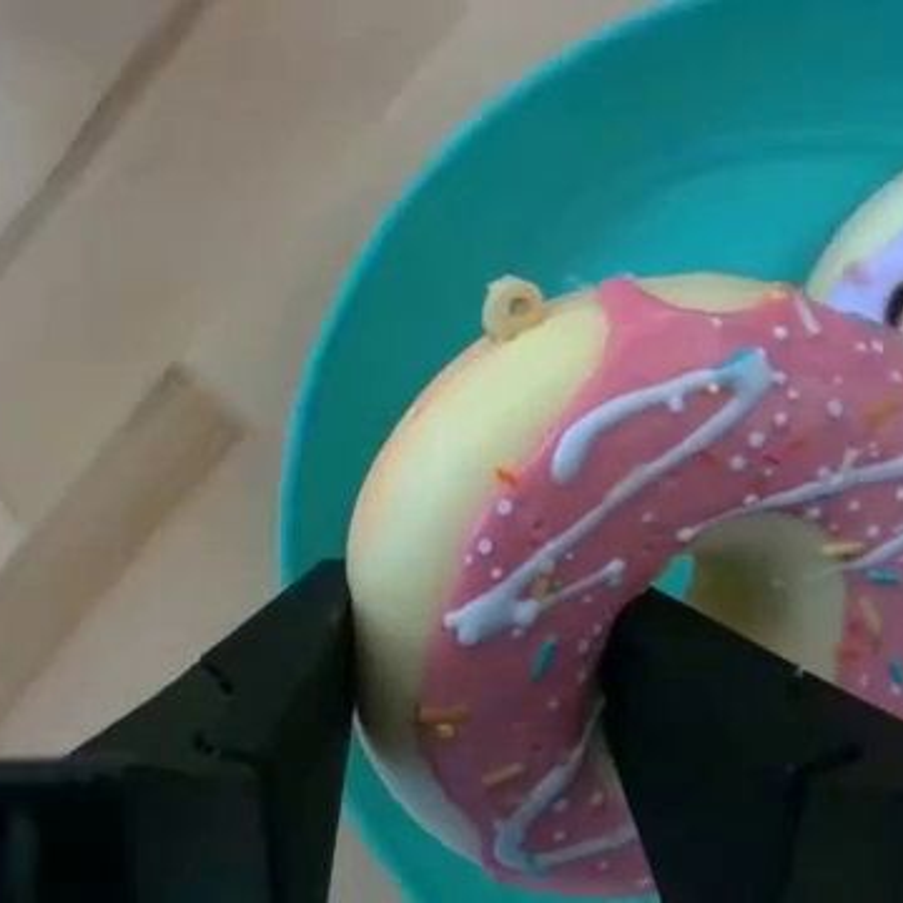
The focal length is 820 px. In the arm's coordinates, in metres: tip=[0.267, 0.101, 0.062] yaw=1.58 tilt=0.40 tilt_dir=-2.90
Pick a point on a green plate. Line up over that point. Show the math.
Green plate: pixel (427, 327)
Going straight down, the gripper lands at: (483, 604)
Error right in the picture: about -0.012 m
Error up in the picture: about 0.048 m
Picture right, in the arm's axes = (cos(yaw), sin(yaw)) = (cos(1.58), sin(1.58)) = (-0.009, 1.000)
Picture up, in the arm's axes = (-sin(yaw), cos(yaw)) = (-1.000, -0.009)
Move = error right * picture right + error up * picture up = -0.012 * (-0.009, 1.000) + 0.048 * (-1.000, -0.009) = (-0.048, -0.012) m
Goal = tip + move = (0.267, 0.101) + (-0.048, -0.012) = (0.219, 0.089) m
Distance to move = sqrt((-0.048)^2 + (-0.012)^2) = 0.049 m
Already lined up (within 0.02 m)? 0.049 >= 0.02, so no
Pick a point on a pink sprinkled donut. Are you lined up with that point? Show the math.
Pink sprinkled donut: pixel (678, 525)
Going straight down, the gripper lands at: (483, 604)
Error right in the picture: about 0.021 m
Error up in the picture: about 0.012 m
Picture right, in the arm's axes = (cos(yaw), sin(yaw)) = (cos(1.58), sin(1.58)) = (-0.009, 1.000)
Picture up, in the arm's axes = (-sin(yaw), cos(yaw)) = (-1.000, -0.009)
Move = error right * picture right + error up * picture up = 0.021 * (-0.009, 1.000) + 0.012 * (-1.000, -0.009) = (-0.012, 0.021) m
Goal = tip + move = (0.267, 0.101) + (-0.012, 0.021) = (0.255, 0.122) m
Distance to move = sqrt((-0.012)^2 + 0.021^2) = 0.024 m
Lined up (within 0.02 m)? 0.024 >= 0.02, so no
